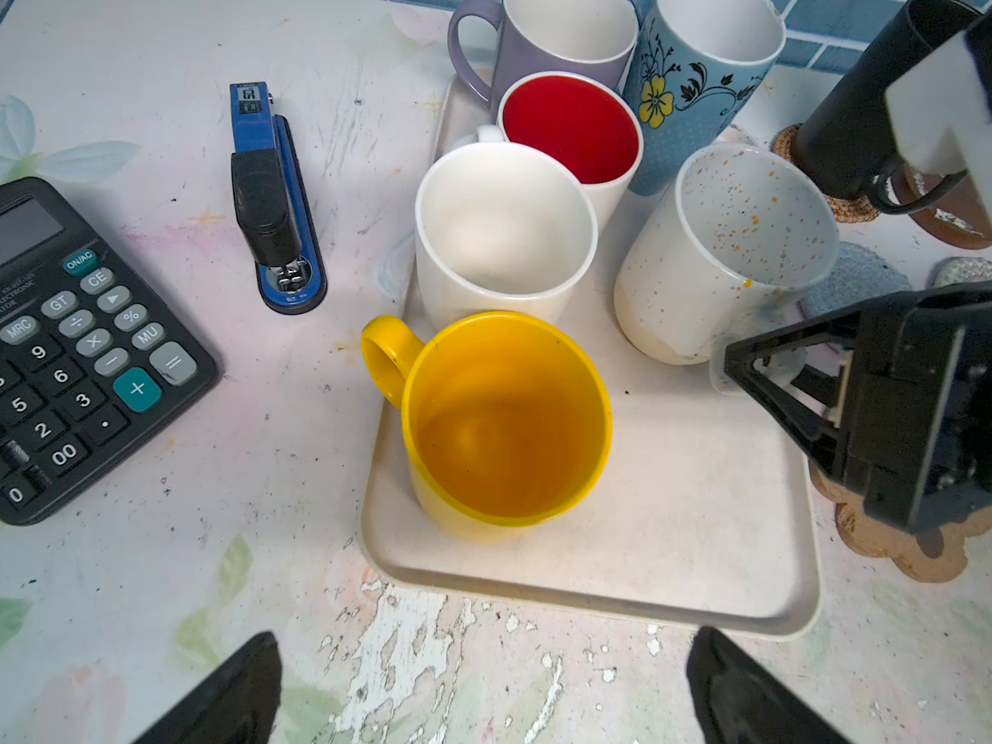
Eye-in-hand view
| distance, fingertips to the plain white cup @ x=501, y=225 | 19.7 cm. |
| the red-inside cup @ x=573, y=128 observed depth | 27.2 cm. |
| nearest fingertip candidate the light blue flowered cup @ x=696, y=96 vs the tray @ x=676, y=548 | The tray. |
| fingertip-to-blue stapler distance | 23.2 cm. |
| end effector advance needed to reach the calculator | 15.4 cm. |
| side shift to align with the red-inside cup @ x=573, y=128 | Right 6.3 cm. |
| vertical aim offset for the calculator, gripper frame | Up 1.4 cm. |
| the calculator lateral offset from jaws | Left 23.8 cm. |
